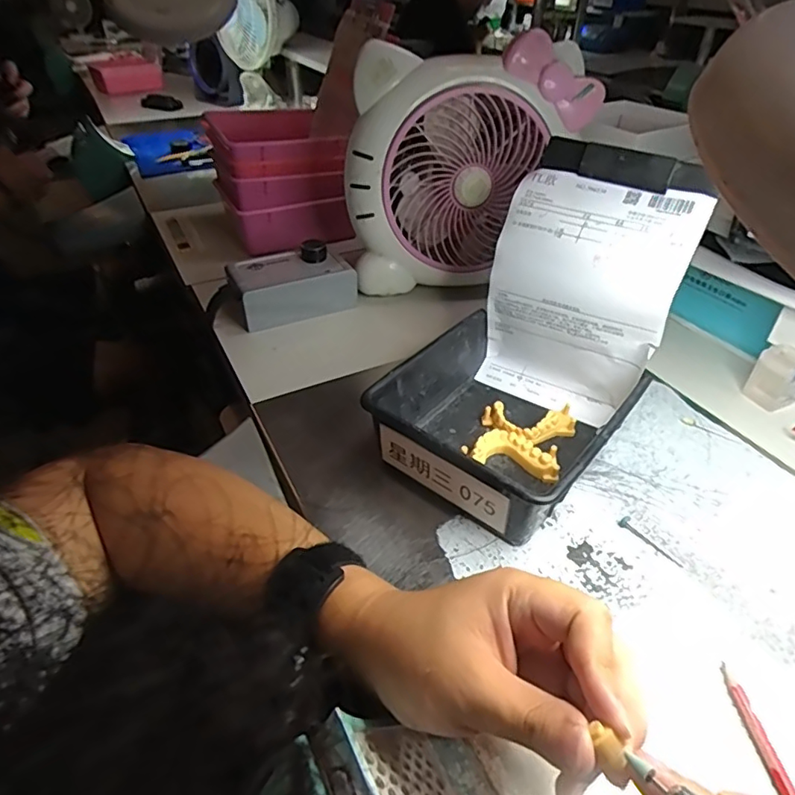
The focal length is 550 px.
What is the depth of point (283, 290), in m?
0.595
